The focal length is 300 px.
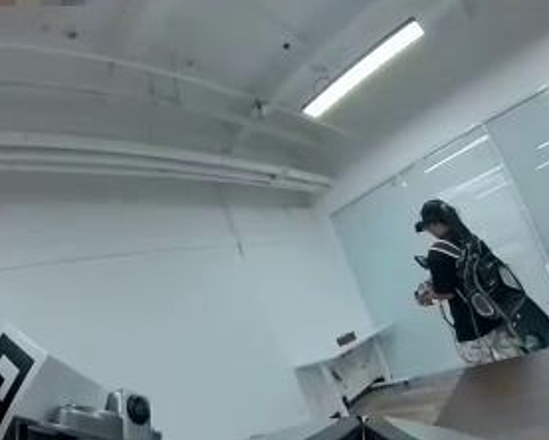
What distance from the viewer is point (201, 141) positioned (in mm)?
3210

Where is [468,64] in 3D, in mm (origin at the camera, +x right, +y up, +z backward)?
(1900, 1740, -2589)

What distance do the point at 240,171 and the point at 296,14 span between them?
154.8 cm

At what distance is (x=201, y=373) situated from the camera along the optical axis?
7.553ft

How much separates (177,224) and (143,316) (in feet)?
2.944

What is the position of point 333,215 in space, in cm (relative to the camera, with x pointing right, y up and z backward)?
(75.9, 7.4, -386.2)

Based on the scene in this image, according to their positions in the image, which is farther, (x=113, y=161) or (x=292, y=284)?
(x=292, y=284)

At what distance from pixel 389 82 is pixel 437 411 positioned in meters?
3.537

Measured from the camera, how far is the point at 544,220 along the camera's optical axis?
2028 millimetres

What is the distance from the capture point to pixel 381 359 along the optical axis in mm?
3274

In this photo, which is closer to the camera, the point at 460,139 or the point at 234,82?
the point at 460,139

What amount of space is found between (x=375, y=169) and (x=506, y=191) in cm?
151.1

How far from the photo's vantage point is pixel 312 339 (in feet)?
9.774

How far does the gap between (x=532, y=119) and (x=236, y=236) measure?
316.9cm

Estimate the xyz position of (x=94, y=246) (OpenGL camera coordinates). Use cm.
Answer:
(-144.5, -17.2, -236.1)

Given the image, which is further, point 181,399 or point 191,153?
point 191,153

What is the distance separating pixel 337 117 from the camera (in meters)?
3.763

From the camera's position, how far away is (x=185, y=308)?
2529 mm

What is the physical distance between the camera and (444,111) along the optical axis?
9.164 ft

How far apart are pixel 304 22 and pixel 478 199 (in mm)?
2417

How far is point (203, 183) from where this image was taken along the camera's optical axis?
10.733 feet
